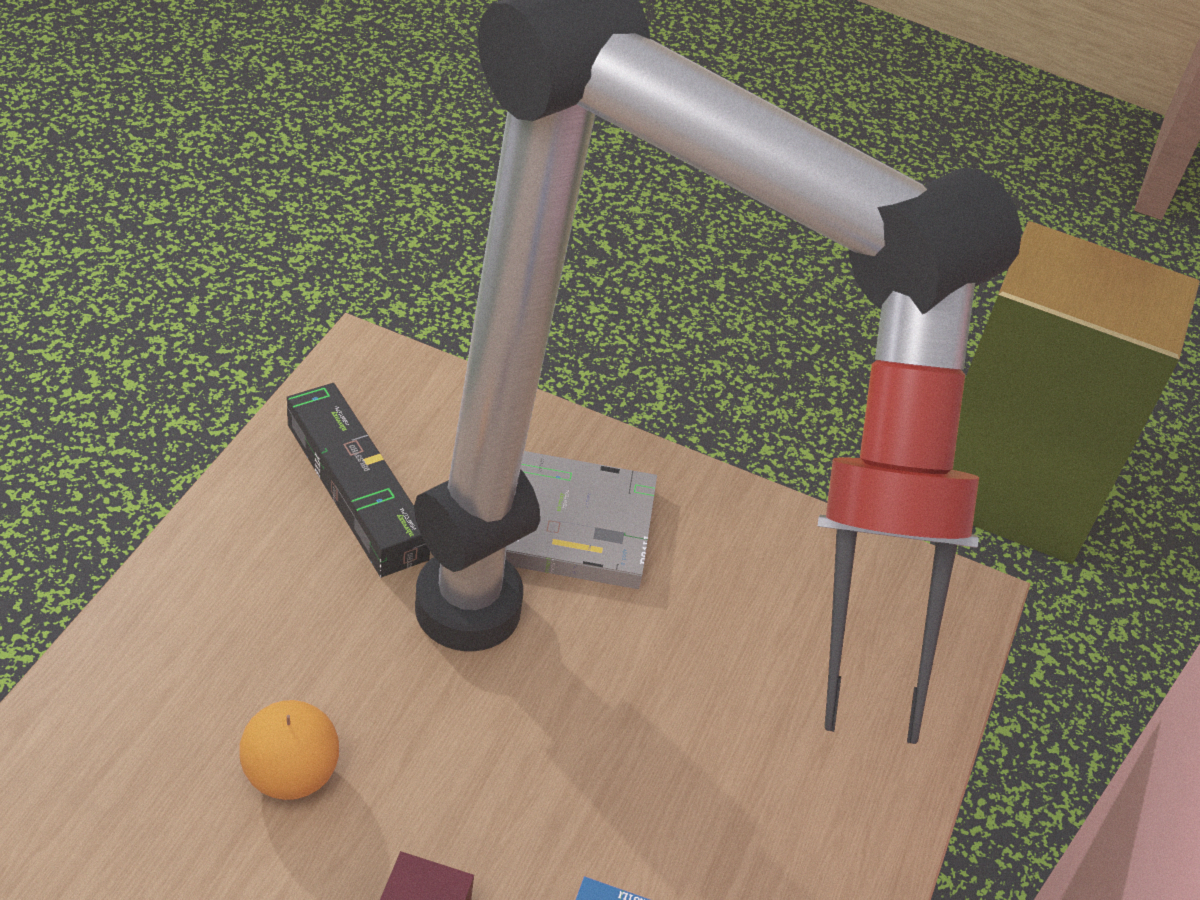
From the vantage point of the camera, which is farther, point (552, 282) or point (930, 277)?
point (552, 282)

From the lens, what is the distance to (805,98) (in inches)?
124.76

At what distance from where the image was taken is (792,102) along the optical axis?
10.346ft

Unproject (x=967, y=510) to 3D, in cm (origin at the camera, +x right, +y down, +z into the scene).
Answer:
(20.8, 3.4, 90.0)

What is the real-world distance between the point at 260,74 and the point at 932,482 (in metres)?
2.389

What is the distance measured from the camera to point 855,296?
108.56 inches

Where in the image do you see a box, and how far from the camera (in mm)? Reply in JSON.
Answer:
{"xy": [357, 479], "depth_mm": 1355}

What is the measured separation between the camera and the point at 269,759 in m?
1.136

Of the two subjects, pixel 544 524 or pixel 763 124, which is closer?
pixel 763 124

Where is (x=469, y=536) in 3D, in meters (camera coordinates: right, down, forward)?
(-0.098, 0.065, 1.190)

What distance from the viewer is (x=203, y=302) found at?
100.40 inches

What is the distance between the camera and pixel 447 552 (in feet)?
3.988

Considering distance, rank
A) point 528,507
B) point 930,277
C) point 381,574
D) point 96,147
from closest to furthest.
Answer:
1. point 930,277
2. point 528,507
3. point 381,574
4. point 96,147

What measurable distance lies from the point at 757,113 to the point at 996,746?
1.450m

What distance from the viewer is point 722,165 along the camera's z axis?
89.2 cm

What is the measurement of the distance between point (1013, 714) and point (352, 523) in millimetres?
1168

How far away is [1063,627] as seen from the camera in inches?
90.28

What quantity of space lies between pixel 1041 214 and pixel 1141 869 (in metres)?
1.928
